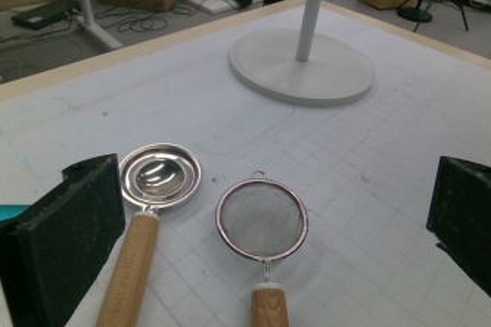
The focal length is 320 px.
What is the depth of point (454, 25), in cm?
234.7
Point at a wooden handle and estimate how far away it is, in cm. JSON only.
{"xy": [120, 307], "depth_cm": 19.1}
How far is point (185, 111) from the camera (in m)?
0.369
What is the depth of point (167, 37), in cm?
50.9
